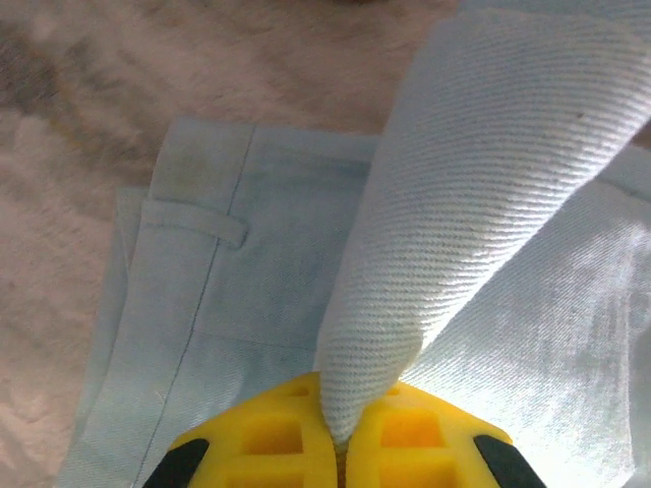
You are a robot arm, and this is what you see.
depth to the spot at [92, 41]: 0.21 metres
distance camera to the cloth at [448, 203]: 0.07 metres
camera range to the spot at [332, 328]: 0.07 metres
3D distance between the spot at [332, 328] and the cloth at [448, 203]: 0.03 metres
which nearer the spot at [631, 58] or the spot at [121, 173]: The spot at [631, 58]
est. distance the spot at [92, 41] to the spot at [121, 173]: 0.07 metres
